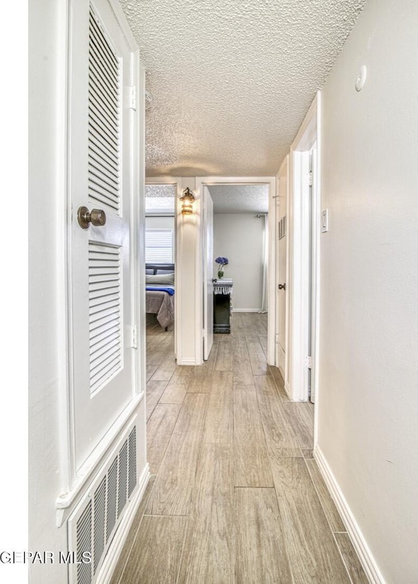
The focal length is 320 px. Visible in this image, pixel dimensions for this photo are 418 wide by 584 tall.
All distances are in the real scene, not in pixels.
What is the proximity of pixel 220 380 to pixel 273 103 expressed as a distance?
7.60ft

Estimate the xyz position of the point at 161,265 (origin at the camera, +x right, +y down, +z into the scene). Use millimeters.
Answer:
(-1132, -640, 7602)

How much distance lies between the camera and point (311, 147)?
2.42m

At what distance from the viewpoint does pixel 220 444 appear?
1912 millimetres

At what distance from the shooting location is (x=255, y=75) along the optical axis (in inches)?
63.1

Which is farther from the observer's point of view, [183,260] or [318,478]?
[183,260]

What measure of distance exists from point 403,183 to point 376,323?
17.8 inches

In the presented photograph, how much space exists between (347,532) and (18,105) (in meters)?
1.73

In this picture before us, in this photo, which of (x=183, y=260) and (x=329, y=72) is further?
(x=183, y=260)

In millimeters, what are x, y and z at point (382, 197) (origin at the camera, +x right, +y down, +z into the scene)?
(565, -308, 1035)

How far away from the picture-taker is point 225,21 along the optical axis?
1258mm

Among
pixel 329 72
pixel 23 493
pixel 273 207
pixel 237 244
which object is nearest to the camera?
pixel 23 493

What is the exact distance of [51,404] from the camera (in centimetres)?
75

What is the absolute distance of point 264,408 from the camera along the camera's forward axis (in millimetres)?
2426

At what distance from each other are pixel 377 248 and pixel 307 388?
5.83 feet

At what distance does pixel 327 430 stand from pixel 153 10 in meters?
2.00

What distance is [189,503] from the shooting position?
4.67 feet

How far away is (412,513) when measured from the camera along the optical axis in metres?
0.85

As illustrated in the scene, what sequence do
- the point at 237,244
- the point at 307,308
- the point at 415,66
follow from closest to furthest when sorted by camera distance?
1. the point at 415,66
2. the point at 307,308
3. the point at 237,244

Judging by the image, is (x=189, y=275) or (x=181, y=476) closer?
(x=181, y=476)

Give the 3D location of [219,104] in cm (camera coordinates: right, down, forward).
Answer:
(6, -112, 190)

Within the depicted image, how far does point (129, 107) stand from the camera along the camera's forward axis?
4.42 feet

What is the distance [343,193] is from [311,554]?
56.4 inches
